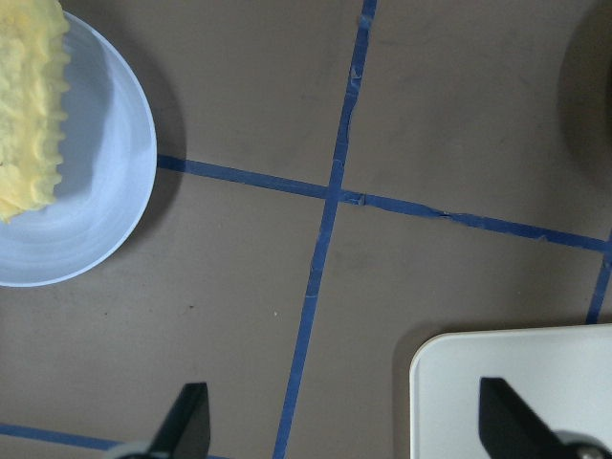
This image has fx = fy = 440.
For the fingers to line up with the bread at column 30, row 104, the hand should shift 0.19m left.
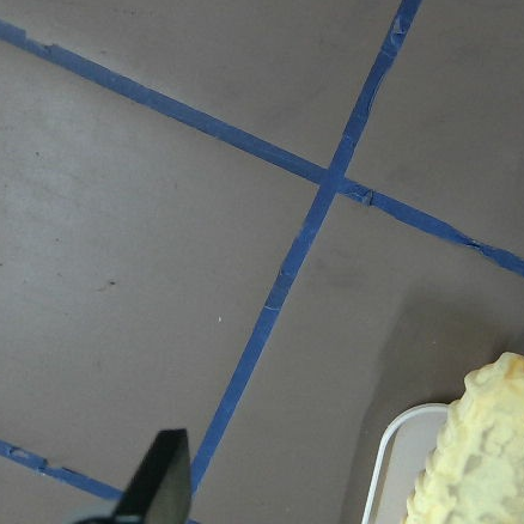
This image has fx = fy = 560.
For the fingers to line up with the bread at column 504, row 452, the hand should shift 0.09m right.
